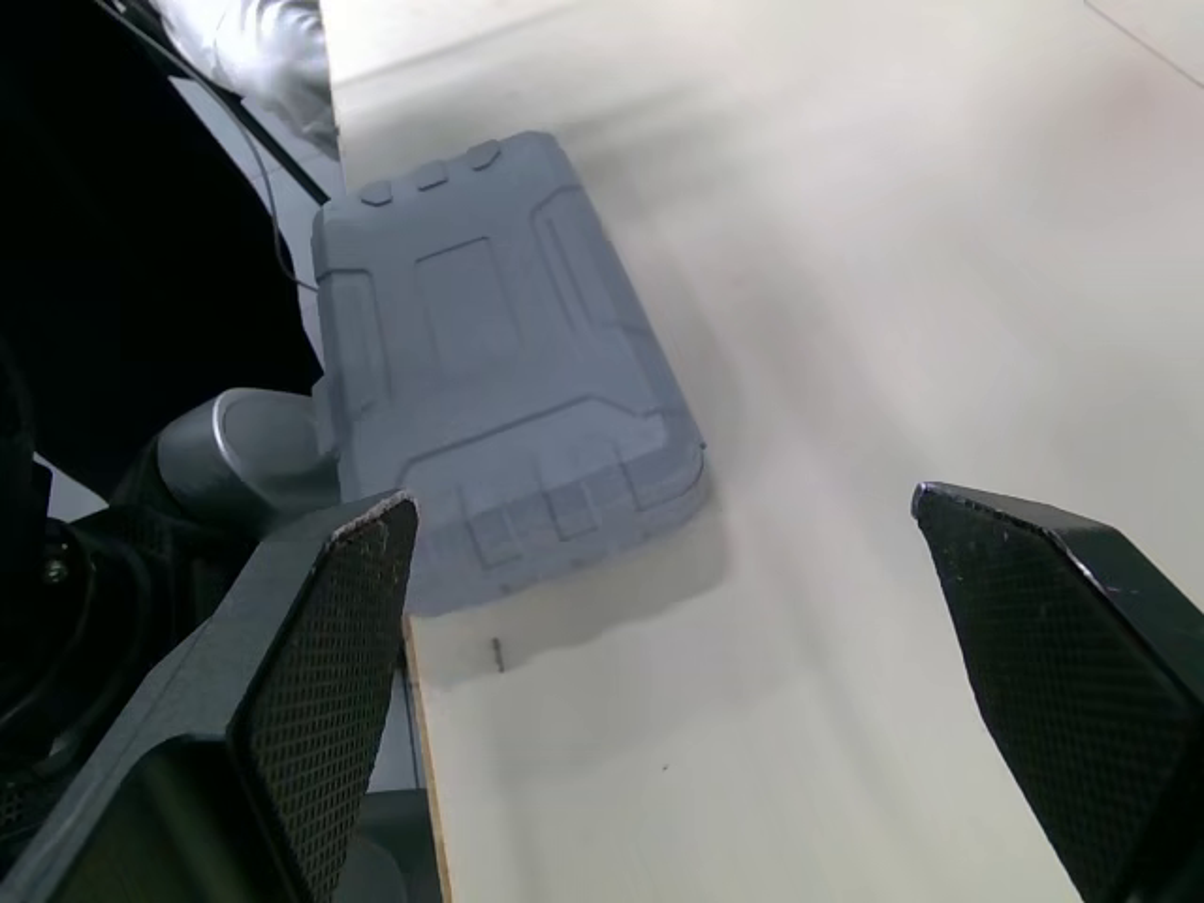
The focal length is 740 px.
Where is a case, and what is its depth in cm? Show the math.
Position in the image: (499, 377)
Edge pixels: (335, 442), (638, 303)
Size in the image = sqrt((638 - 335)^2 + (442 - 303)^2) = 333 px
Actual size ≈ 11.2 cm
Distance from the camera = focal length * actual size / size in the image = 740 * 11.2 / 333 = 24.9 cm
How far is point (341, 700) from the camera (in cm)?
7.2
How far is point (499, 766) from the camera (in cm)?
22.4
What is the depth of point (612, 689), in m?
0.226
